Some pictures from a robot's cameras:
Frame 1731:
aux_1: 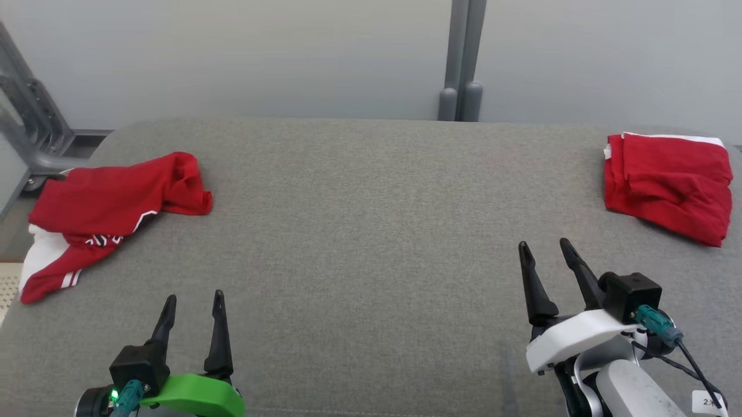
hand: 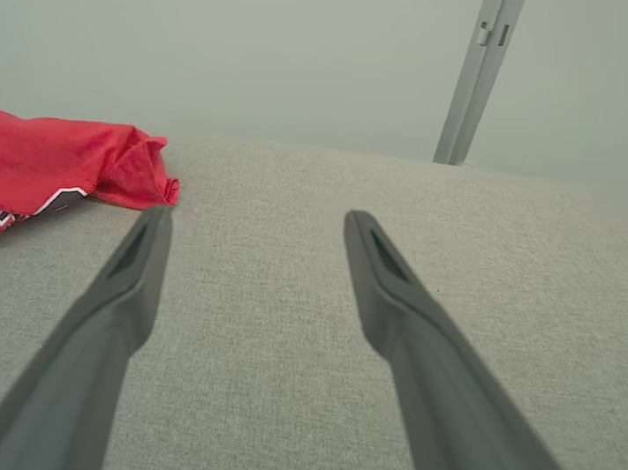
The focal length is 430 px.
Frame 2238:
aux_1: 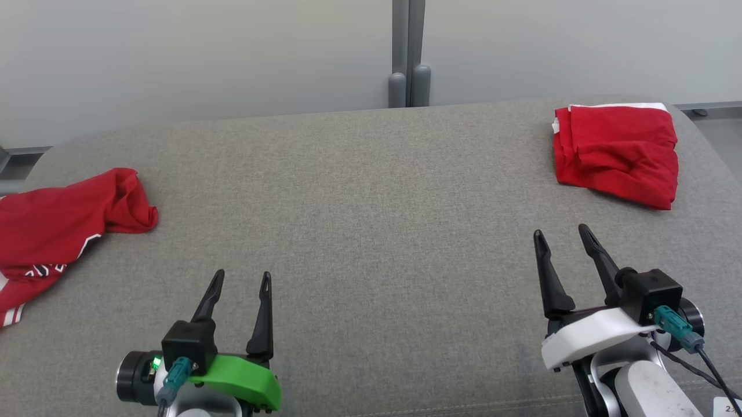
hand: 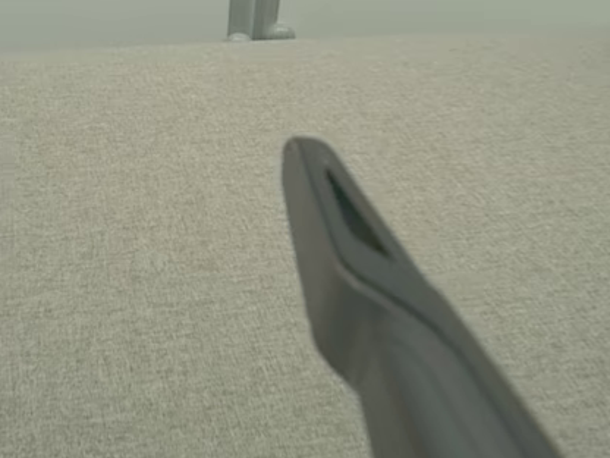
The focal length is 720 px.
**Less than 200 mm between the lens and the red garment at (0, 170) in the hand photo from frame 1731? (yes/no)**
no

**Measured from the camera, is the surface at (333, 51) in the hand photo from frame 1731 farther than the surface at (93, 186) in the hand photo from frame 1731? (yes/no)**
yes

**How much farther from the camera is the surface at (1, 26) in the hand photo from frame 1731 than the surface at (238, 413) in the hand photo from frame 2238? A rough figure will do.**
433 mm

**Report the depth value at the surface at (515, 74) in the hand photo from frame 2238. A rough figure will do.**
495 mm

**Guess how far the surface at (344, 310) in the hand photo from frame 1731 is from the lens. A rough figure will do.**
290 mm

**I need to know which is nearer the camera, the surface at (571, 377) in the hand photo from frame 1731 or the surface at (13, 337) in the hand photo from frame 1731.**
the surface at (13, 337) in the hand photo from frame 1731

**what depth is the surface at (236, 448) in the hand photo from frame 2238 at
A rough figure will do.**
241 mm

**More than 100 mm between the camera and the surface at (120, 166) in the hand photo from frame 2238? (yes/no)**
yes

